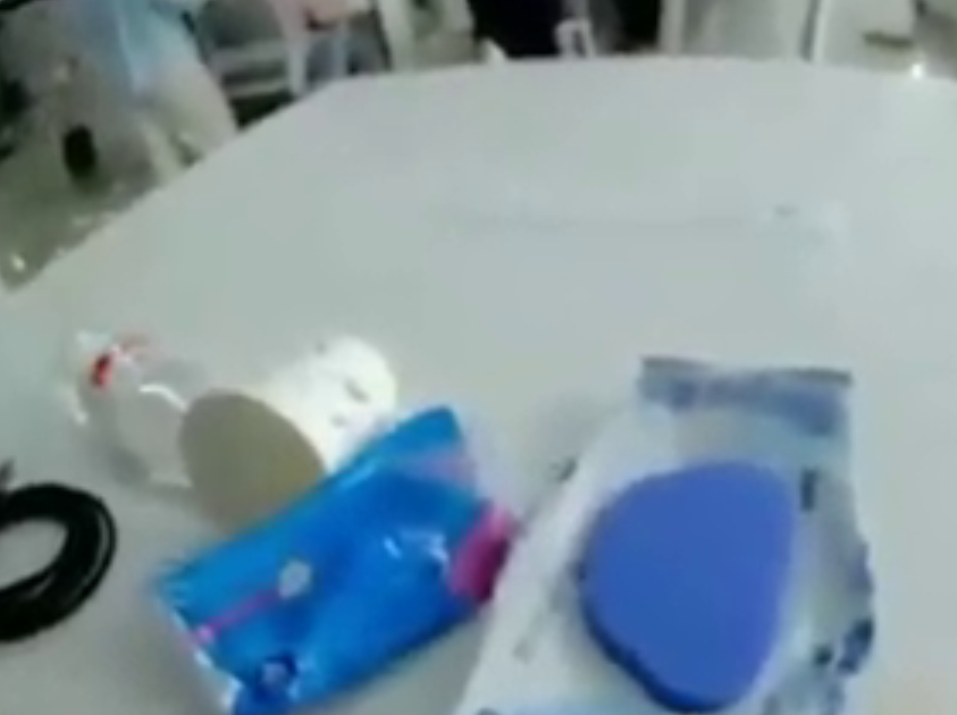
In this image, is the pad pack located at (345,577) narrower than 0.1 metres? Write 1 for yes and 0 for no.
1

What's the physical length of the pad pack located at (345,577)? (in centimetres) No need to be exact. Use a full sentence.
At full length, the pad pack located at (345,577) measures close to 12 centimetres.

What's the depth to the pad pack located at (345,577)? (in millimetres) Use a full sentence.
The pad pack located at (345,577) has a depth from the camera of 251 millimetres.

